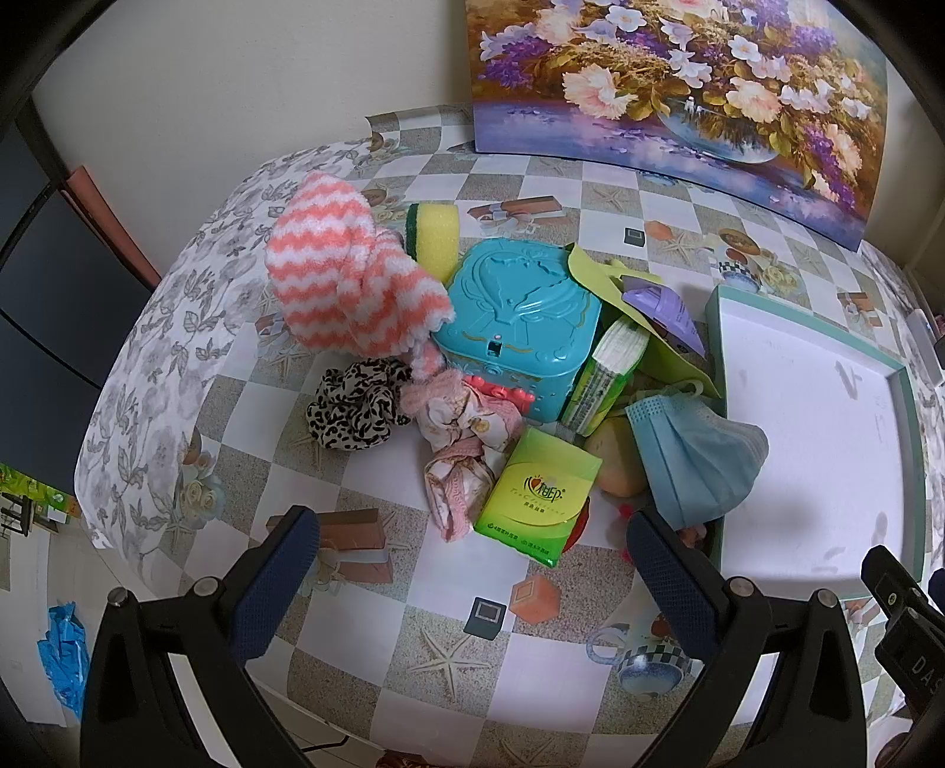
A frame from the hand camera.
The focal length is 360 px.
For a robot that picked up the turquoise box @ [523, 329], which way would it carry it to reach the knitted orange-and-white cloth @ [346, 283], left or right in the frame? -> left
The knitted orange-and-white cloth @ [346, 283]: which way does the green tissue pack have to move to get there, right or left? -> left
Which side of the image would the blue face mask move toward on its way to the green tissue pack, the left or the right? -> left
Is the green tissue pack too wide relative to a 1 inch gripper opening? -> Yes
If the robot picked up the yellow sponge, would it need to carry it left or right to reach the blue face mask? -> right
